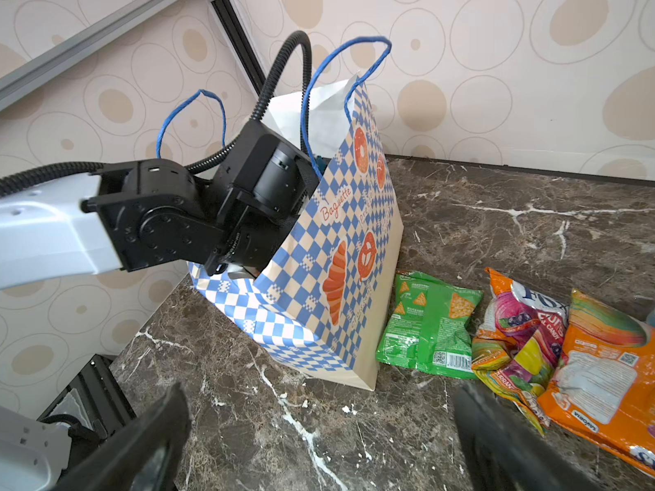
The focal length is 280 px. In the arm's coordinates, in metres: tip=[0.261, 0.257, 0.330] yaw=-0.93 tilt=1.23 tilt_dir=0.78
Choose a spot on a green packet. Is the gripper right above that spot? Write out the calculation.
Green packet: at (429, 324)
Where the gripper would land: (418, 474)
Error right in the image ≈ 0.051 m
Error up in the image ≈ 0.142 m
Image right, in the arm's axes = (cos(yaw), sin(yaw)) = (cos(-0.93), sin(-0.93)) = (0.598, -0.802)
Image up, in the arm's axes = (-sin(yaw), cos(yaw)) = (0.802, 0.598)
Move = error right × image right + error up × image up = 0.051 × (0.598, -0.802) + 0.142 × (0.802, 0.598) = (0.144, 0.044) m
Target = tip + move = (0.261, 0.257) + (0.144, 0.044) = (0.405, 0.301) m
Distance to move = √(0.144² + 0.044²) = 0.151 m
Lined up (within 0.02 m)? 0.151 ≥ 0.02, so no
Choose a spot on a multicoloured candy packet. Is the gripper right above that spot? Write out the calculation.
Multicoloured candy packet: at (522, 341)
Where the gripper would land: (418, 474)
Error right in the image ≈ 0.148 m
Error up in the image ≈ 0.110 m
Image right, in the arm's axes = (cos(yaw), sin(yaw)) = (cos(-0.93), sin(-0.93)) = (0.598, -0.802)
Image up, in the arm's axes = (-sin(yaw), cos(yaw)) = (0.802, 0.598)
Move = error right × image right + error up × image up = 0.148 × (0.598, -0.802) + 0.110 × (0.802, 0.598) = (0.177, -0.053) m
Target = tip + move = (0.261, 0.257) + (0.177, -0.053) = (0.438, 0.204) m
Distance to move = √(0.177² + (-0.053)²) = 0.185 m
Lined up (within 0.02 m)? 0.185 ≥ 0.02, so no
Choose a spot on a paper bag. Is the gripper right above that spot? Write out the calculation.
Paper bag: at (339, 263)
Where the gripper would land: (418, 474)
Error right in the image ≈ -0.021 m
Error up in the image ≈ 0.142 m
Image right, in the arm's axes = (cos(yaw), sin(yaw)) = (cos(-0.93), sin(-0.93)) = (0.598, -0.802)
Image up, in the arm's axes = (-sin(yaw), cos(yaw)) = (0.802, 0.598)
Move = error right × image right + error up × image up = -0.021 × (0.598, -0.802) + 0.142 × (0.802, 0.598) = (0.101, 0.102) m
Target = tip + move = (0.261, 0.257) + (0.101, 0.102) = (0.362, 0.359) m
Distance to move = √(0.101² + 0.102²) = 0.144 m
Lined up (within 0.02 m)? 0.144 ≥ 0.02, so no
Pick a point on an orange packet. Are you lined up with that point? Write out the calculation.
Orange packet: at (633, 384)
Where the gripper would land: (418, 474)
Error right in the image ≈ 0.222 m
Error up in the image ≈ 0.057 m
Image right, in the arm's axes = (cos(yaw), sin(yaw)) = (cos(-0.93), sin(-0.93)) = (0.598, -0.802)
Image up, in the arm's axes = (-sin(yaw), cos(yaw)) = (0.802, 0.598)
Move = error right × image right + error up × image up = 0.222 × (0.598, -0.802) + 0.057 × (0.802, 0.598) = (0.178, -0.144) m
Target = tip + move = (0.261, 0.257) + (0.178, -0.144) = (0.439, 0.113) m
Distance to move = √(0.178² + (-0.144)²) = 0.229 m
Lined up (within 0.02 m)? 0.229 ≥ 0.02, so no
